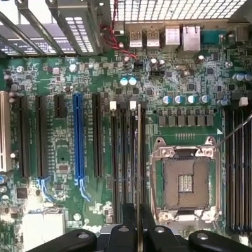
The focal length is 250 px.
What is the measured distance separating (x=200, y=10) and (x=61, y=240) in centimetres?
21.0

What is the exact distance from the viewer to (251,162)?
271mm

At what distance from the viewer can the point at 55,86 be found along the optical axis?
270 mm

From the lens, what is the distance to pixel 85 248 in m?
0.092

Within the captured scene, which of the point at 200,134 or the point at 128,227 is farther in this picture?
the point at 200,134

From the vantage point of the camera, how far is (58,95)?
0.260m

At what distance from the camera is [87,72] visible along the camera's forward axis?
27.1 cm

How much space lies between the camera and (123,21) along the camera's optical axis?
234 millimetres

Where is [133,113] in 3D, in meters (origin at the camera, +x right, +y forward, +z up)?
(0.008, 0.264, 0.013)

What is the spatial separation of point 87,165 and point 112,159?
29mm

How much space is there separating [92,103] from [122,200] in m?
0.109

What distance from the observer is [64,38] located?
224 millimetres

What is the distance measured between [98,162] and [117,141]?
31mm

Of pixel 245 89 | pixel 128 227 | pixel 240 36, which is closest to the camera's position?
pixel 128 227

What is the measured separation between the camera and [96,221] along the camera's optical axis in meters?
0.270

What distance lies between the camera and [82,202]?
0.270 m

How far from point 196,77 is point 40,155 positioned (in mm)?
188

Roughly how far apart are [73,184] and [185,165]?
4.90 inches

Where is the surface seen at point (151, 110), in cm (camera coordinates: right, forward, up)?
(2.8, 27.2, 1.7)

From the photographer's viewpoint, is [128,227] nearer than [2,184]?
Yes

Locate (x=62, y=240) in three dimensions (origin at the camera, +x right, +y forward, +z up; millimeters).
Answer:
(-25, 93, -44)

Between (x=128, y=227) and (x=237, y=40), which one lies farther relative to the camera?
(x=237, y=40)

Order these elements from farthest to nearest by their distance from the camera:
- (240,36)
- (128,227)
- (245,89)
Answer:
(245,89)
(240,36)
(128,227)
